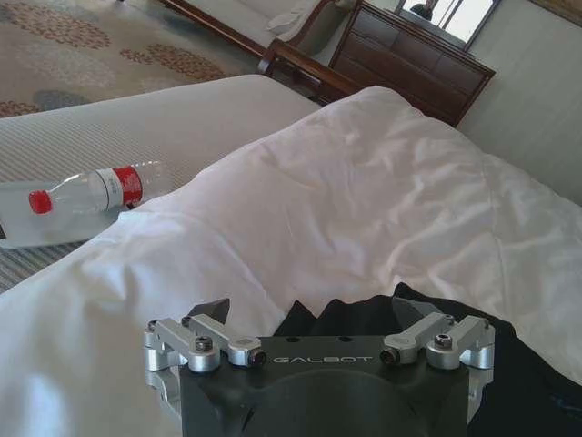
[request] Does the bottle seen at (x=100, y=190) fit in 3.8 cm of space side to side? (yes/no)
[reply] No.
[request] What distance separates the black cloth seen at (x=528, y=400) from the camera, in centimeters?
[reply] 36.2 cm.
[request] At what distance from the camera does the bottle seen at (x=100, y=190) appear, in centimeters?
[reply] 53.9 cm.
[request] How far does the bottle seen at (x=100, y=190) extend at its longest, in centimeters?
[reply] 21.7 cm.
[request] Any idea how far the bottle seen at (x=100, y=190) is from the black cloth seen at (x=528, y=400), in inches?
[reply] 23.7 in.
